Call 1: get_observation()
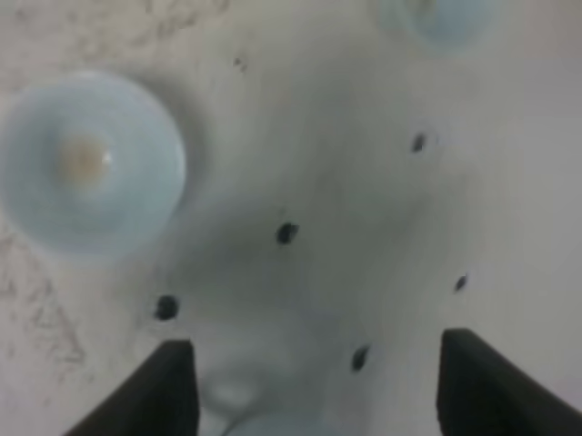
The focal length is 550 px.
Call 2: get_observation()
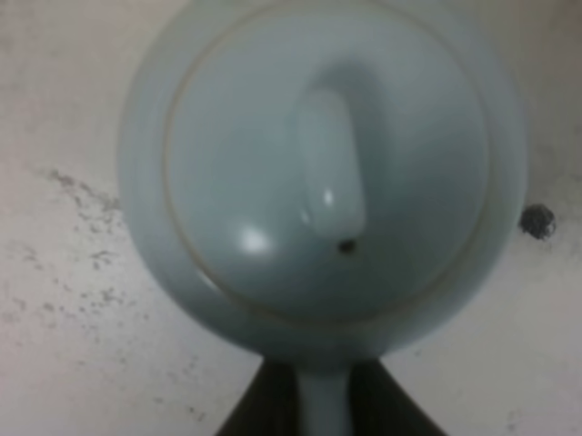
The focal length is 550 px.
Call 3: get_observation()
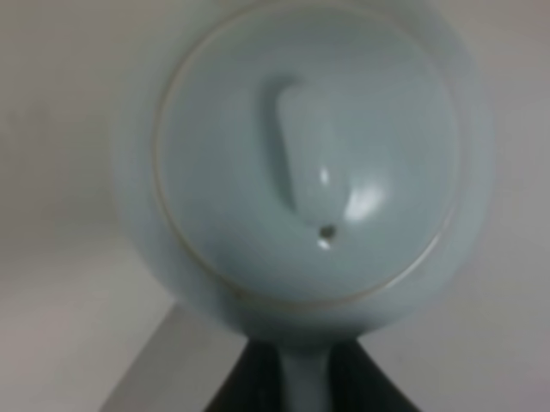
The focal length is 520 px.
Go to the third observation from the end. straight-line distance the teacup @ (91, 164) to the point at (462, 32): 19 centimeters
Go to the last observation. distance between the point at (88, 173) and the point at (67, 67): 5 centimeters
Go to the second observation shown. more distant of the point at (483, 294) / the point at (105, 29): The point at (483, 294)
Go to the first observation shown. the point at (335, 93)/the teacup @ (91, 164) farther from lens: The point at (335, 93)
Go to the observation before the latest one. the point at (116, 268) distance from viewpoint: 17 centimeters
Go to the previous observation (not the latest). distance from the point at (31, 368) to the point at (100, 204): 6 centimeters
